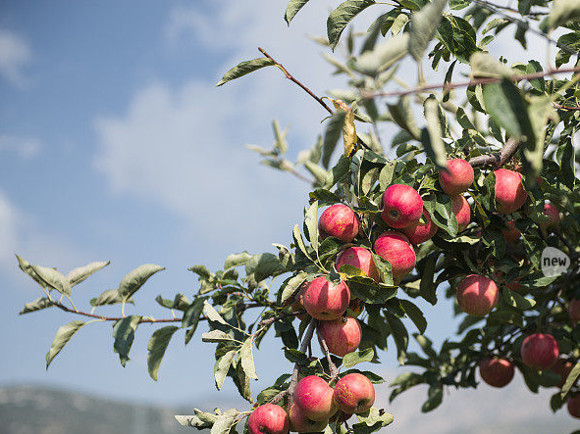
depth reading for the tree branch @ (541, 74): 93.5 centimeters
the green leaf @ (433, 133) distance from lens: 100.2 centimeters
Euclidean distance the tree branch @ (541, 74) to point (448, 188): 39.6 centimeters
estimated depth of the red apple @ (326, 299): 122.3 centimeters
